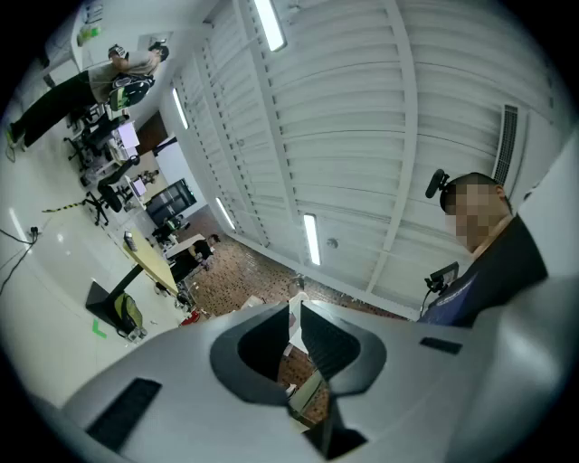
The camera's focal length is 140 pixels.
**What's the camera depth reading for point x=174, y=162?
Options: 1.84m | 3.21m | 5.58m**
5.58m

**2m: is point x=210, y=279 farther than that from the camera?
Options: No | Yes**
Yes

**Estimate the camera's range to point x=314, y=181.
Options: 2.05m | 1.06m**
2.05m

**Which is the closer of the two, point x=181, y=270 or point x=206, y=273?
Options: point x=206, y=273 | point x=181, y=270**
point x=181, y=270

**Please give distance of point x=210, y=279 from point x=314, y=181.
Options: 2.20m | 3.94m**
3.94m

